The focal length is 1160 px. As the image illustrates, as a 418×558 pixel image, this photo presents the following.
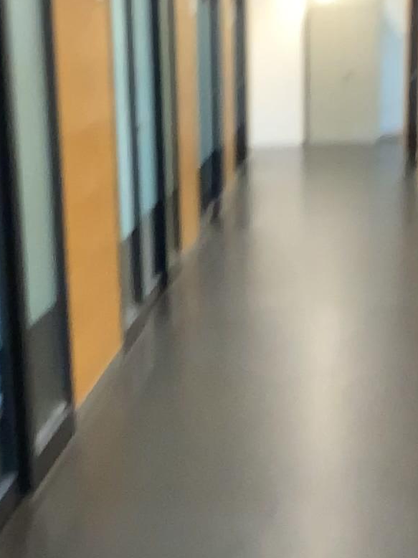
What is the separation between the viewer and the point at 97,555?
10.3 ft

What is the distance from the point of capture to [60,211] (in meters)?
4.11

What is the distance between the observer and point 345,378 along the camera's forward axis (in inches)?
188

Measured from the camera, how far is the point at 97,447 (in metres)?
4.03

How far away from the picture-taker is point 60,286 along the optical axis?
4.13 m

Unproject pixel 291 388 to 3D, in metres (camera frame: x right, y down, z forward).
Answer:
(0.33, 0.44, 4.66)

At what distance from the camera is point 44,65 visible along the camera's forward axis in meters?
4.00

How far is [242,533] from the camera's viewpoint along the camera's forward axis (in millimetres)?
3289

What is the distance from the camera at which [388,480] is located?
3.67m

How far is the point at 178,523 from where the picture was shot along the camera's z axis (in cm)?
337
